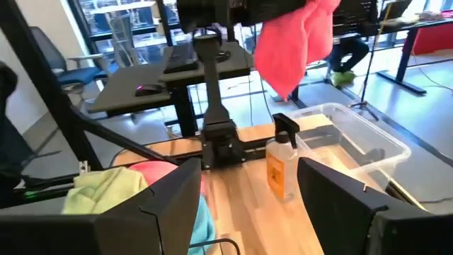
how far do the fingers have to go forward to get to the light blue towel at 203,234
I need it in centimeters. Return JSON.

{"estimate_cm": 27.9}

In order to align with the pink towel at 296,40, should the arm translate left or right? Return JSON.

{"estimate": "right"}

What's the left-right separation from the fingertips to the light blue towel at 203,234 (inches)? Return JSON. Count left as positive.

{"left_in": 2.7}

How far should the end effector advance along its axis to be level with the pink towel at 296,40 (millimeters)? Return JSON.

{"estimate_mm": 264}

